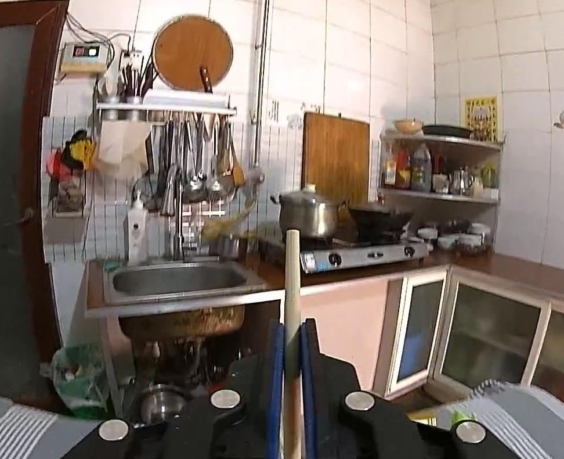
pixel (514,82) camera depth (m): 1.68
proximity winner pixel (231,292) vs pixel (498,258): pixel (231,292)
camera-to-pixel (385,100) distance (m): 2.01
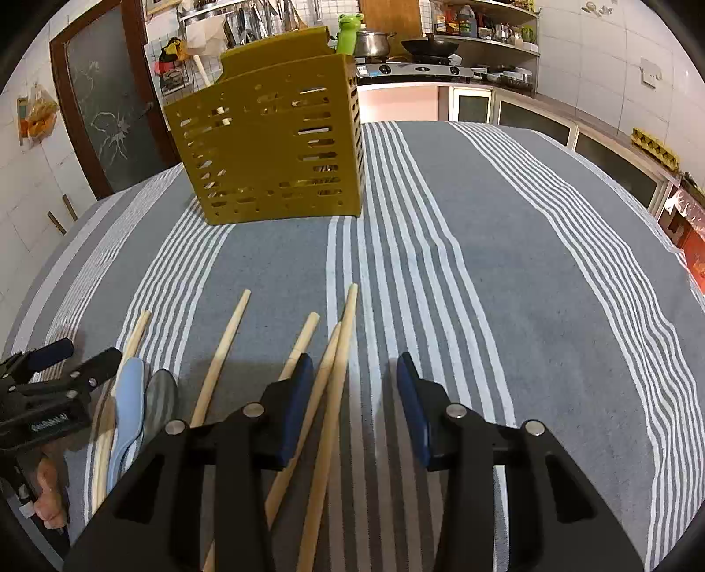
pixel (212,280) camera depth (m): 0.18
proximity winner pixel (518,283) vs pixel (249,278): pixel (518,283)
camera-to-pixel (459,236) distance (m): 0.18
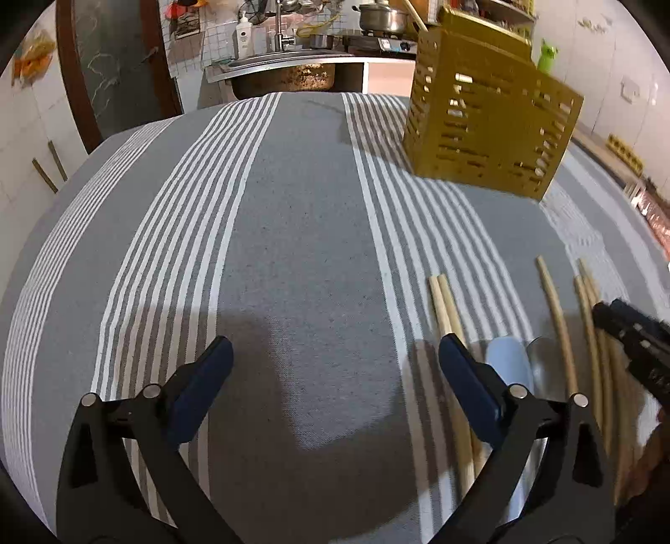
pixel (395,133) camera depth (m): 0.26
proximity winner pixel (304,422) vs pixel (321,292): pixel (304,422)
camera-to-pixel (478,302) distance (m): 0.13
